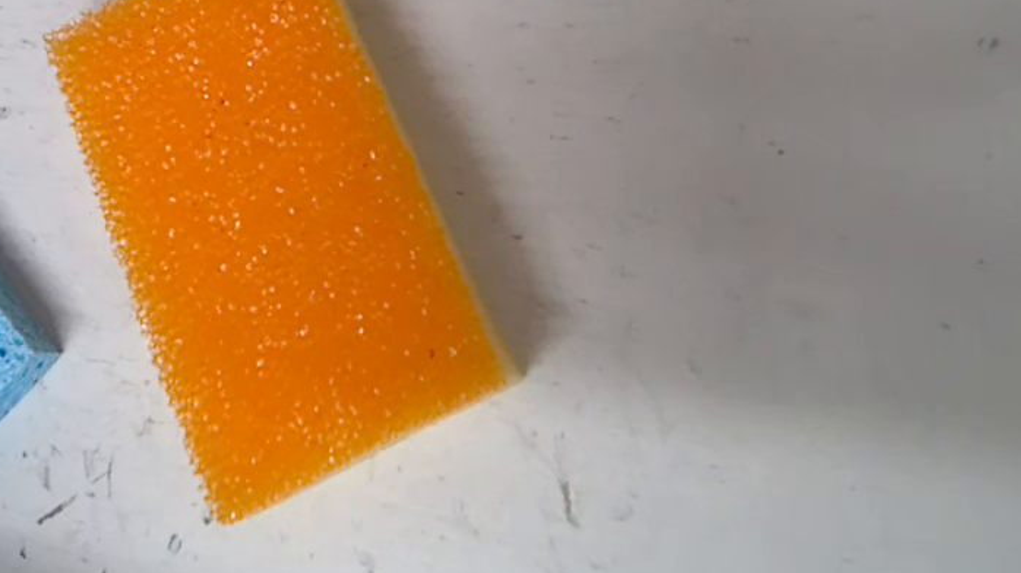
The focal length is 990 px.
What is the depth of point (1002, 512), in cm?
18.6
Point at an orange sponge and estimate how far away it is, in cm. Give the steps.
Position in the image: (277, 206)
Edge pixels: (126, 270), (408, 141)
Span in the image = sqrt((408 - 126)^2 + (270 - 141)^2) = 310 px
True span: about 6.9 cm
Distance = focal length * true span / span in the image = 990 * 6.9 / 310 = 22.0 cm
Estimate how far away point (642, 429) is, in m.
0.21
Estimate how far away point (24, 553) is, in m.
0.24
